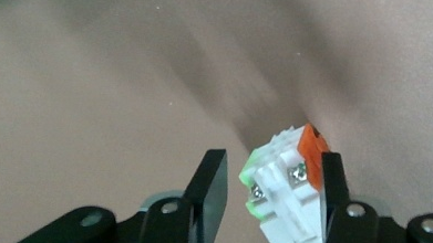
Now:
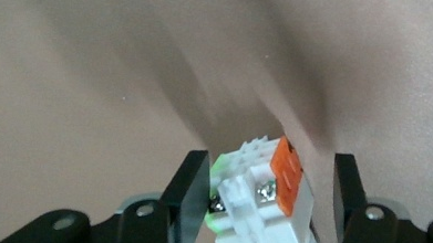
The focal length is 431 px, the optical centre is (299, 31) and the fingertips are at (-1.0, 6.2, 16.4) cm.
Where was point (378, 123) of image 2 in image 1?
[407, 106]
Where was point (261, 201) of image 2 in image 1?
[295, 183]
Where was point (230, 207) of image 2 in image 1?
[268, 192]
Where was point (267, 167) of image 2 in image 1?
[295, 151]
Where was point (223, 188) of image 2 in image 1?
[258, 176]
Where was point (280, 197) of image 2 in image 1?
[311, 176]
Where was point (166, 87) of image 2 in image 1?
[206, 91]
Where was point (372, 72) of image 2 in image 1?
[398, 59]
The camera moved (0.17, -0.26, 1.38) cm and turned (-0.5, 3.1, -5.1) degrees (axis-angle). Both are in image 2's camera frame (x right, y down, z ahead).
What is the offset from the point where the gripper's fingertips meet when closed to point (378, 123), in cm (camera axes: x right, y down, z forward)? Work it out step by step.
Match in image 1: (407, 106)
Lens distortion: small, but the point shifts too little to triangulate reliably
Depth by eye ≈ 17.4 cm
Right of the camera = (x - centre x) · depth / focal length = (378 - 299) · 17.4 / 431 = 3.2 cm
Down from the camera = (y - centre y) · depth / focal length = (123 - 31) · 17.4 / 431 = 3.7 cm
From the fingertips = (right, down, depth) - fingertips = (3.2, 3.7, 17.4) - (-1.0, 6.2, 16.4) = (4.2, -2.5, 1.0) cm
Between the fingers? no
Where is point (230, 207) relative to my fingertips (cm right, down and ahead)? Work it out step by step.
Match in image 1: (268, 192)
Lens distortion: small
Corrected for the turn = (268, 192) rotated by (0.5, -3.1, 5.1) degrees = (231, 184)
Parallax in y = 184 - 207 = -23 px
Pixels from centre = 184 - 31 = 153 px
Depth = (focal length · move down - pixels from centre · move ahead) / parallax = (431 · (-0.26) - 153 · 1.38) / (-23) = (-112.06 - 211.14) / (-23) = -323.2 / (-23) = 14.1 cm
Right of the camera = (x - centre x) · depth / focal length = (230 - 299) · 14.1 / 431 = -2.3 cm
Down from the camera = (y - centre y) · depth / focal length = (207 - 31) · 14.1 / 431 = 5.8 cm
From the fingertips = (right, down, depth) - fingertips = (-2.3, 5.8, 14.1) - (-1.0, 6.2, 16.4) = (-1.3, -0.4, -2.3) cm
Between the fingers? yes
